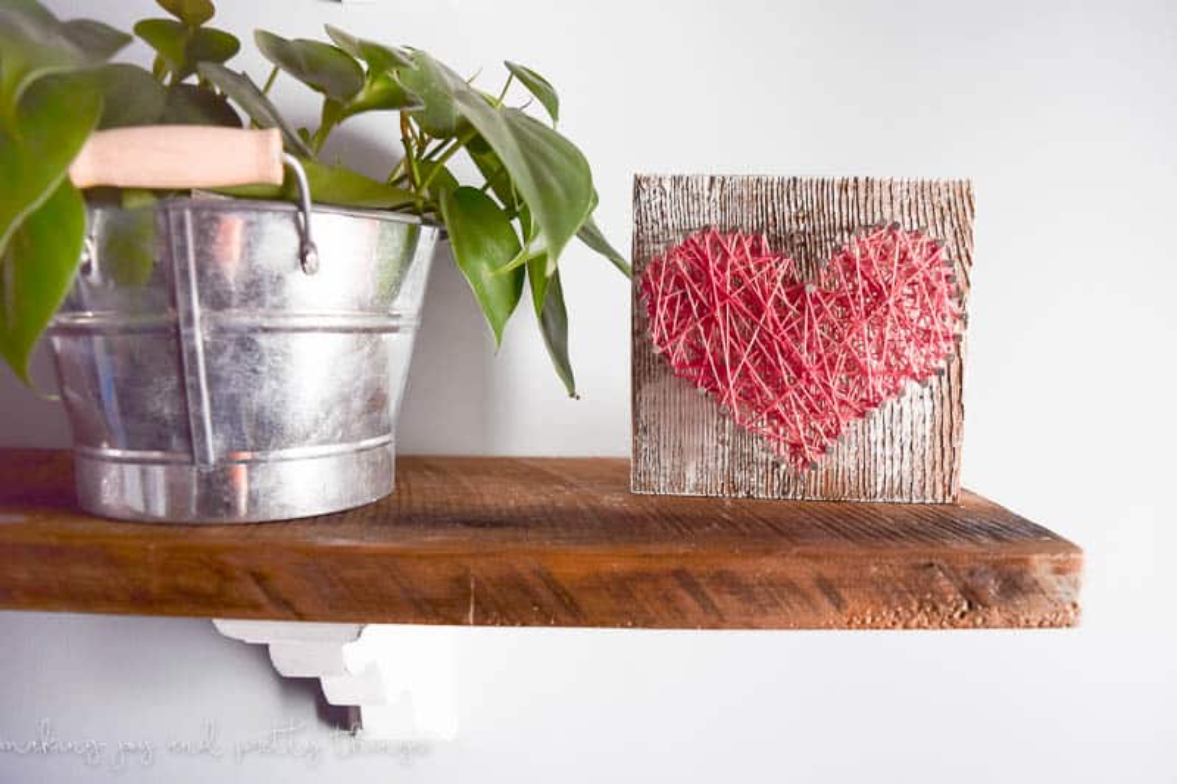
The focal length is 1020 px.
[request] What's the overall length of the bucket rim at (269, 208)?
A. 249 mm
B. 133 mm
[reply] B.
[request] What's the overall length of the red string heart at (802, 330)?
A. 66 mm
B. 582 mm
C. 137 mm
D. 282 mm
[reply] C.
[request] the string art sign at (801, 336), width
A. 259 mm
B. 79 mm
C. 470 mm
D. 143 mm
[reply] D.
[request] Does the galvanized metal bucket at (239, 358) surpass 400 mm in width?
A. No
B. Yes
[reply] A.
